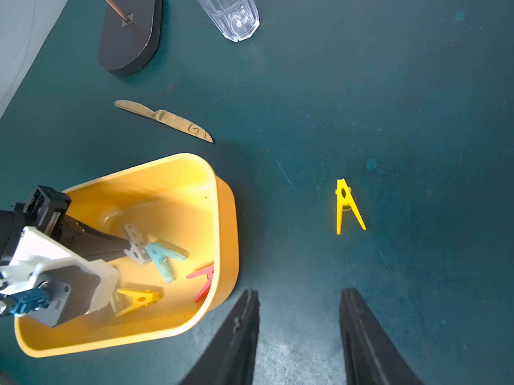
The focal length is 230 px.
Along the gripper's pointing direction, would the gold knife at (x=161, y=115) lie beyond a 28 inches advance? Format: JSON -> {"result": false}
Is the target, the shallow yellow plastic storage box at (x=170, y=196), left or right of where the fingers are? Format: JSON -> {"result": "left"}
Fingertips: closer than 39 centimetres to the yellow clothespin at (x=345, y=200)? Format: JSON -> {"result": true}
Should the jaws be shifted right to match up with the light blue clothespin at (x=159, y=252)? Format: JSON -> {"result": false}
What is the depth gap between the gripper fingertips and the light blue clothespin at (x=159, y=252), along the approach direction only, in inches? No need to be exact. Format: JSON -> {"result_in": 6}
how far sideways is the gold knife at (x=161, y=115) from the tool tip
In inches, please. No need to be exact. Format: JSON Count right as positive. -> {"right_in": -8}
